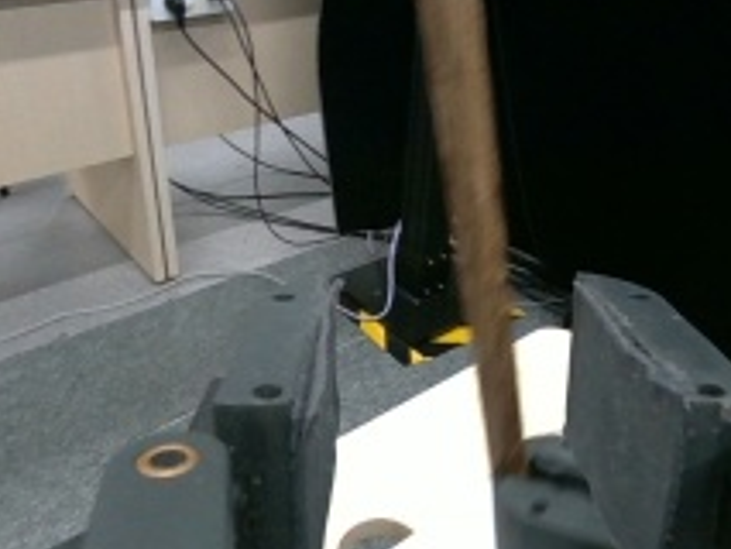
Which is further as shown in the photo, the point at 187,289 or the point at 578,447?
the point at 187,289

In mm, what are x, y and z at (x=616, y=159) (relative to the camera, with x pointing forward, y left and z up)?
(1269, -434, 198)

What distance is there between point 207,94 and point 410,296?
2.033ft

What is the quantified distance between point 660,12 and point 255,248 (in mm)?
1120

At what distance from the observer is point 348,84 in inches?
57.72

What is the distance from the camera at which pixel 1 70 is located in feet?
4.339

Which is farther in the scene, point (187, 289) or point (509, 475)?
point (187, 289)

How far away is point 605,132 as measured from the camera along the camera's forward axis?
1.262 metres

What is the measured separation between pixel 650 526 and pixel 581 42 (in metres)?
1.243

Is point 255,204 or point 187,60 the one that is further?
point 255,204

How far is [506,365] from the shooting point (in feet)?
0.367

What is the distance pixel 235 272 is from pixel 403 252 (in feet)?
1.414

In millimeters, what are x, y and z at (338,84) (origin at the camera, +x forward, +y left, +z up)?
(1462, 52, 373)

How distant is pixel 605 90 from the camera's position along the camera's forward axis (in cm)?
123.1

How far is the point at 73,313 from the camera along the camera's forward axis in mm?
1646

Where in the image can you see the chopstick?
(468, 214)

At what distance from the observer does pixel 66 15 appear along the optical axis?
4.405 ft

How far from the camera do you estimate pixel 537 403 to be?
1.668 ft
